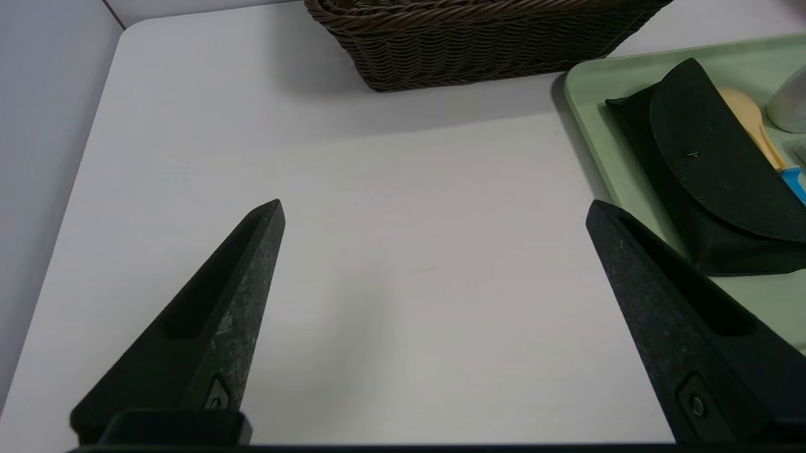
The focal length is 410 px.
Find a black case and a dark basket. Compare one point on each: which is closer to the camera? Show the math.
Black case: pixel (704, 163), depth ≈ 27.8 cm
Dark basket: pixel (478, 43), depth ≈ 31.6 cm
Comparison: 27.8 < 31.6
Closer: black case
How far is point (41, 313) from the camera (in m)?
0.29
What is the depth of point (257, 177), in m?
0.34
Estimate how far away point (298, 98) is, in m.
0.38
